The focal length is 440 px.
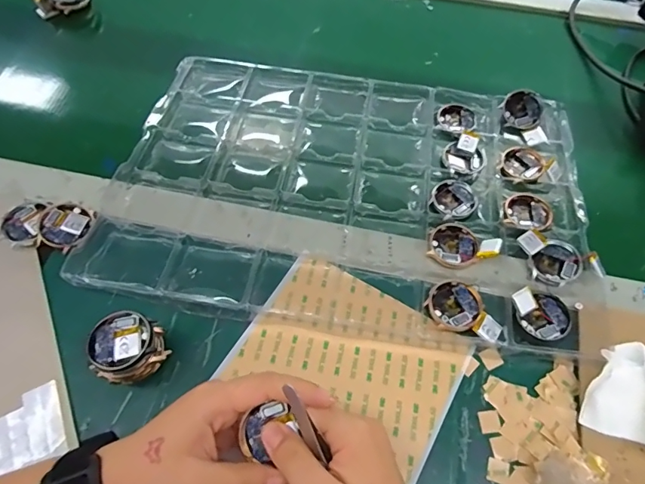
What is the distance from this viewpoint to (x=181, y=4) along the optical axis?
1.977ft

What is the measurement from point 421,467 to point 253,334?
0.533 feet

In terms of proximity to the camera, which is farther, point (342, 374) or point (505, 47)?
point (505, 47)

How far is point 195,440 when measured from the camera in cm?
26.8

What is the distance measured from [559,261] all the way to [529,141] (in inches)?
5.82

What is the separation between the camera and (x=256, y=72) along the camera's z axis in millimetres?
510

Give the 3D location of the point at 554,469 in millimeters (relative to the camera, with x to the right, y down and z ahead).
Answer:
(156, 152, 289)

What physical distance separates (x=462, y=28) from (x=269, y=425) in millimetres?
560

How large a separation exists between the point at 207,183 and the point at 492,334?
0.962 ft

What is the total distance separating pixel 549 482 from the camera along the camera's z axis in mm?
289

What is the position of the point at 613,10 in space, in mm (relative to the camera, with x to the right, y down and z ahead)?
(409, -324, 586)

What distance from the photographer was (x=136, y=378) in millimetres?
336

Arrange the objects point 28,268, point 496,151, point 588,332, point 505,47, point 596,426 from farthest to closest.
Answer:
point 505,47, point 496,151, point 28,268, point 588,332, point 596,426

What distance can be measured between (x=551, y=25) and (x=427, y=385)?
520 millimetres

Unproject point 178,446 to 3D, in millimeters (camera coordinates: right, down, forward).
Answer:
(-83, 119, 262)

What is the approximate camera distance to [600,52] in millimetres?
578

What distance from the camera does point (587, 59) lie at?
1.759 ft

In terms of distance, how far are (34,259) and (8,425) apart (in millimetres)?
138

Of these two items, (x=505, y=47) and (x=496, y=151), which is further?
(x=505, y=47)

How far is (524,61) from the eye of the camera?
55.8 centimetres

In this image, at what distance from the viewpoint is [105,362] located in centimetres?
31.9

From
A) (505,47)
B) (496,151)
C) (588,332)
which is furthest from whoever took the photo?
(505,47)

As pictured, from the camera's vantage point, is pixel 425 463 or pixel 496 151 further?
pixel 496 151
